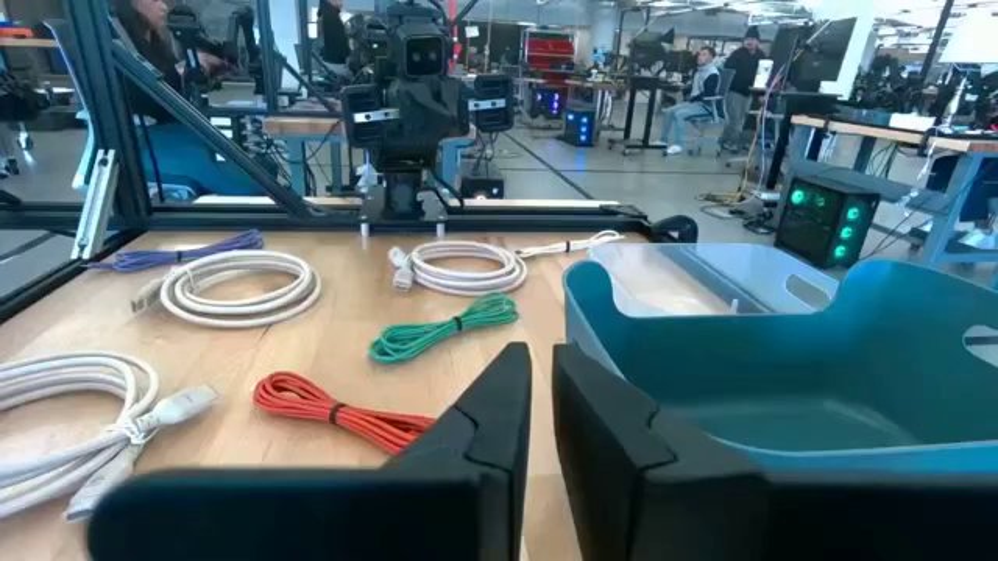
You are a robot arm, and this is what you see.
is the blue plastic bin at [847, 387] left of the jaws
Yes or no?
no
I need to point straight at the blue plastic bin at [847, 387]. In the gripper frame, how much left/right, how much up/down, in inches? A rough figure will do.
It's 10 in to the right and 6 in down.
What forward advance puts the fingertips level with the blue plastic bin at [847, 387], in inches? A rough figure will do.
Looks like 9 in.
